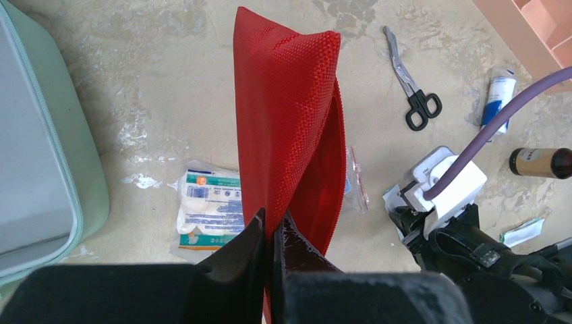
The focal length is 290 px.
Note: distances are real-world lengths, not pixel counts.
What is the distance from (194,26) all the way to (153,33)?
44 millimetres

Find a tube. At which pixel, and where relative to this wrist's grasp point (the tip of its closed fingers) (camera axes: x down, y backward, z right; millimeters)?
[499, 98], offset (-122, -270, 312)

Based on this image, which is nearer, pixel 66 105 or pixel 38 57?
pixel 38 57

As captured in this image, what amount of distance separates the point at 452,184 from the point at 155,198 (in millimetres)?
292

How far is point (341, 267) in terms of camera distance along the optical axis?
38.7cm

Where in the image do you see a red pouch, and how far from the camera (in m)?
[290,115], 0.094 m

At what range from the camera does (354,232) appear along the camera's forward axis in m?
0.389

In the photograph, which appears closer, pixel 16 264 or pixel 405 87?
pixel 16 264

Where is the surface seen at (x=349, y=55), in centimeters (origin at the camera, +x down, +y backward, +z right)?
(-14.1, -37.2, 7.6)

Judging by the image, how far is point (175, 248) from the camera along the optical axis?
0.324 m

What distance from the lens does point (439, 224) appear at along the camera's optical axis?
26.2 centimetres

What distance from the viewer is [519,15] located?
0.399 m

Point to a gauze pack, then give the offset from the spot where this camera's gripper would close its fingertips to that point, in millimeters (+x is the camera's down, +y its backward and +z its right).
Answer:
[209, 206], offset (21, -171, -81)

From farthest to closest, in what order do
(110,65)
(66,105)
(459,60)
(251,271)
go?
1. (459,60)
2. (110,65)
3. (66,105)
4. (251,271)

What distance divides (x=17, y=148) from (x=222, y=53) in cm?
22.0

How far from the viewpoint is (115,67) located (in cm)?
29.7

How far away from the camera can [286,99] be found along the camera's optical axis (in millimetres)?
94

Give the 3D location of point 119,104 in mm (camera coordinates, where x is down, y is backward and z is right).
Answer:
(-63, -300, -179)

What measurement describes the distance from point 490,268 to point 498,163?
290mm

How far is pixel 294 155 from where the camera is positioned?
97 mm

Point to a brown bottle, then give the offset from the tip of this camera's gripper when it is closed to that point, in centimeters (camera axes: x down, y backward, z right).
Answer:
(543, 162), offset (-2.9, -26.7, 37.5)
